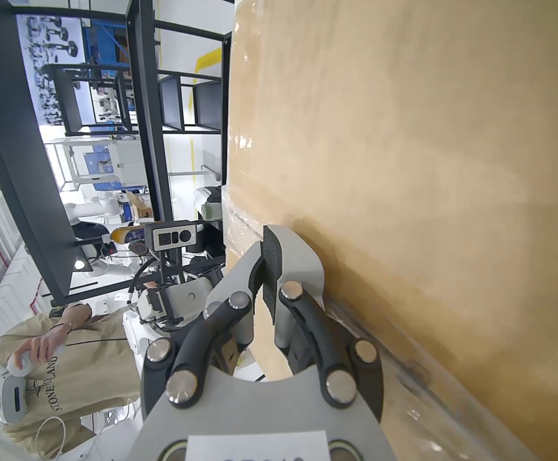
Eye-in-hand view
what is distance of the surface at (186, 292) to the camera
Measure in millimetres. about 258 millimetres
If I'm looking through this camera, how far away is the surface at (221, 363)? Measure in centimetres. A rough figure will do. about 8 centimetres
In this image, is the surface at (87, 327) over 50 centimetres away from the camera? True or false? true
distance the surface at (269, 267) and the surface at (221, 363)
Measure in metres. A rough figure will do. about 0.04 metres
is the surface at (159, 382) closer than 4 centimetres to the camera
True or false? false
